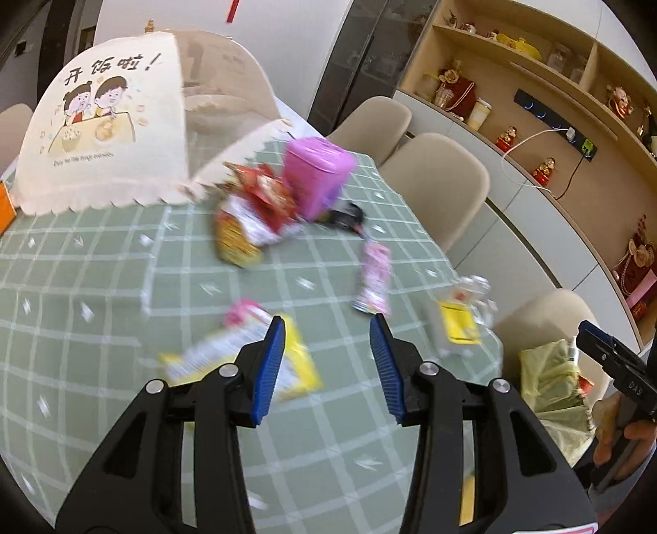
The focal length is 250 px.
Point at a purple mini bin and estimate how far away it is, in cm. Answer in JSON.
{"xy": [316, 181], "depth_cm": 28.9}
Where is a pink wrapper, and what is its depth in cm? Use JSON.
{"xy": [376, 279], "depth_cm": 29.1}
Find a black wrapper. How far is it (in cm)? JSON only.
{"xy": [347, 216], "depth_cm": 34.5}
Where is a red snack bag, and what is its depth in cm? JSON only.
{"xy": [263, 193], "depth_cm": 24.7}
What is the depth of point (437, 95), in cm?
101.8
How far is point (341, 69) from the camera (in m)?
1.401
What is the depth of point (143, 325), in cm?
17.3
